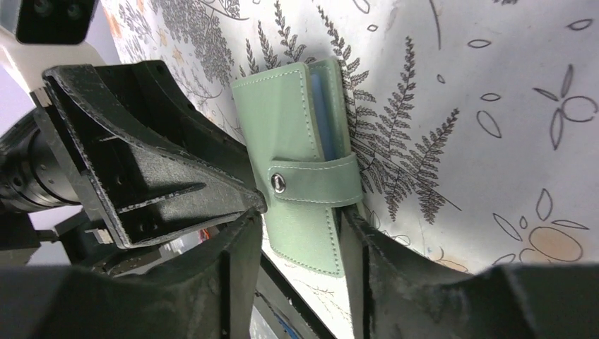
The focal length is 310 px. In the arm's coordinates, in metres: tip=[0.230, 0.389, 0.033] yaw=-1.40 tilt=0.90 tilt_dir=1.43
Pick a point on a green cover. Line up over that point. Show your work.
Green cover: at (271, 93)
Going straight down, the gripper lands at: (302, 209)
Error right in the image ≈ -0.026 m
Error up in the image ≈ 0.050 m
Image right, in the arm's axes = (cos(yaw), sin(yaw)) = (cos(-1.40), sin(-1.40)) = (0.170, -0.985)
Image up, in the arm's axes = (-sin(yaw), cos(yaw)) = (0.985, 0.170)
Move = error right · image right + error up · image up = -0.026 · (0.170, -0.985) + 0.050 · (0.985, 0.170) = (0.045, 0.034) m
New position = tip + move = (0.230, 0.389) + (0.045, 0.034) = (0.275, 0.423) m
Length of the move = √(0.045² + 0.034²) = 0.056 m
Already lined up (within 0.02 m)? 0.056 ≥ 0.02, so no
